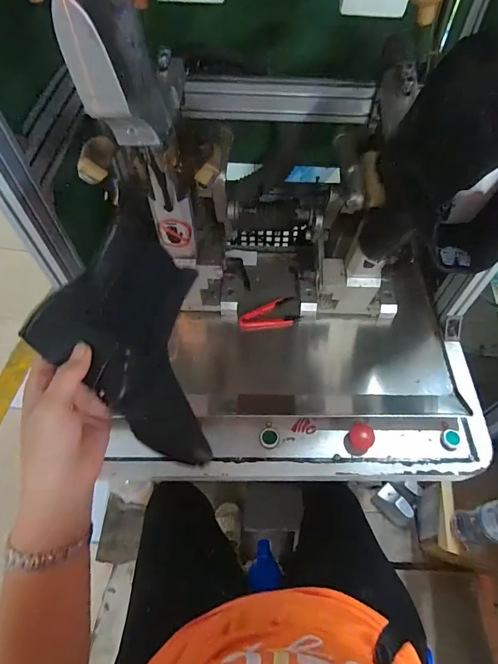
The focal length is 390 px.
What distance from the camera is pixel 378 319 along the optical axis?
729 mm

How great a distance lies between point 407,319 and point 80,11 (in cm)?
67.6

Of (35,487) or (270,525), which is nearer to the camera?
(35,487)

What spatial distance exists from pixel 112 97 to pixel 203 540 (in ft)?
2.599

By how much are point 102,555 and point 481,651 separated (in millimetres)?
1139

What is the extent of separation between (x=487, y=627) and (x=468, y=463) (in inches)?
35.30

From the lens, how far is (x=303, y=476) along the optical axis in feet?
1.911

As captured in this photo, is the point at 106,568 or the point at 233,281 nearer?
the point at 233,281

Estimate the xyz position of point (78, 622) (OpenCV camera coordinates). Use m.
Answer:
(-0.141, 0.241, 0.341)

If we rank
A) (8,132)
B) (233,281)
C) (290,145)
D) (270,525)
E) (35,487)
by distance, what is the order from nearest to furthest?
(35,487), (8,132), (233,281), (290,145), (270,525)

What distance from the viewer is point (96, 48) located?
0.290 m

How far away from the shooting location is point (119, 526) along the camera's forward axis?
1.300 meters

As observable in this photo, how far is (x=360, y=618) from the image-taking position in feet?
1.511

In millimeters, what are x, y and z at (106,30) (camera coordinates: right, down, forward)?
(-112, -240, 303)

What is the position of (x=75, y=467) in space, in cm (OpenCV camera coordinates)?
(-13.0, 10.2, 30.4)

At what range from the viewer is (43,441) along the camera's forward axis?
28.1 centimetres

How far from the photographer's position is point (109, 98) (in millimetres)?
322

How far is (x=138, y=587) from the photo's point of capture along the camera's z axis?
0.731m

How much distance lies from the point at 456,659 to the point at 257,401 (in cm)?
99.3

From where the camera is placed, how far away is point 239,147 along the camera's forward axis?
1.040 meters

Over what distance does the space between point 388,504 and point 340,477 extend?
0.789 metres

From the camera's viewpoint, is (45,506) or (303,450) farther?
(303,450)

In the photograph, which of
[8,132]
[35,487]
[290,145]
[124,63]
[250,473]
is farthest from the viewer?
[290,145]
